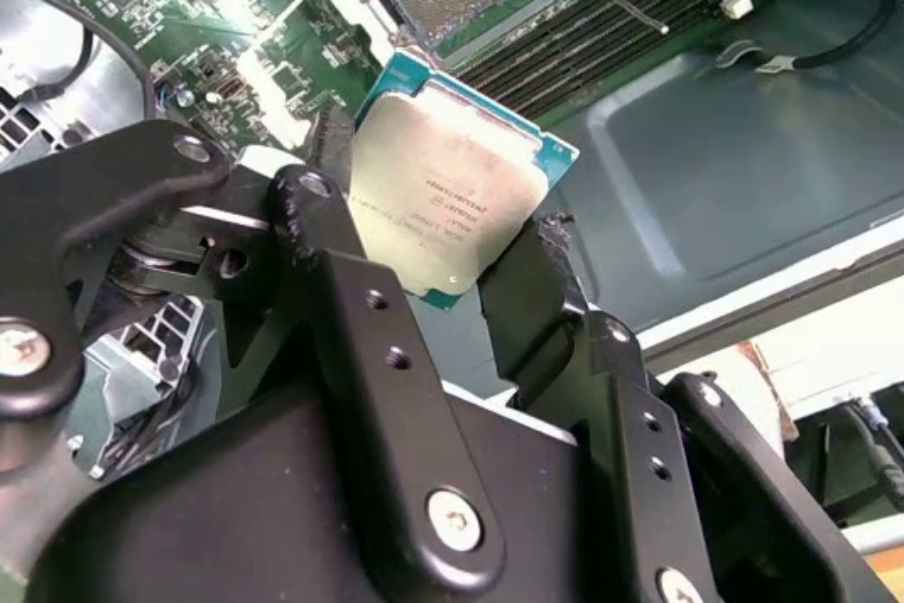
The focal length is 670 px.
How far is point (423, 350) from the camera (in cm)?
8.1
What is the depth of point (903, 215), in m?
0.175
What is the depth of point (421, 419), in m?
0.071
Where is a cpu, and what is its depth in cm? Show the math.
Position in the image: (448, 195)
Edges: (354, 139), (517, 234)
Apparent size = √((517 - 354)² + (234 - 139)²) = 189 px
Actual size ≈ 4.2 cm
Depth = focal length · actual size / apparent size = 670 · 4.2 / 189 = 14.9 cm
